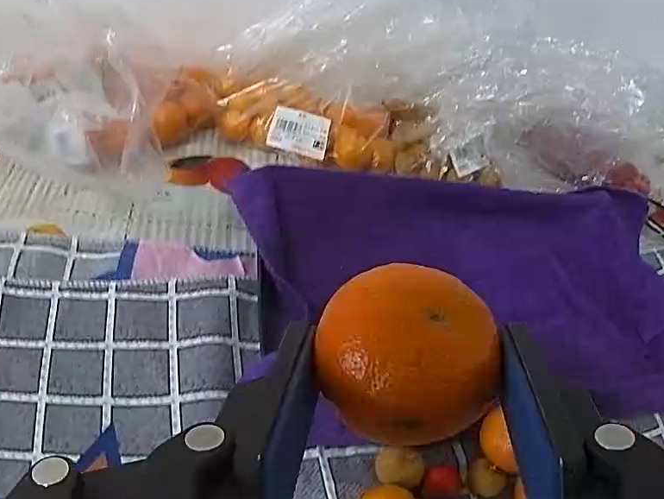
Which is further into the scene, the large orange at column 406, row 356 or the checked cover at column 72, row 363?
[1] the checked cover [2] the large orange
1
Can I get the width of the large orange at column 406, row 356?
[1] 2.3 inches [2] 1.6 inches
2
I'm wondering how far the checked cover at column 72, row 363 is from the large orange at column 406, row 356.
[1] 16.3 inches [2] 10.7 inches
2
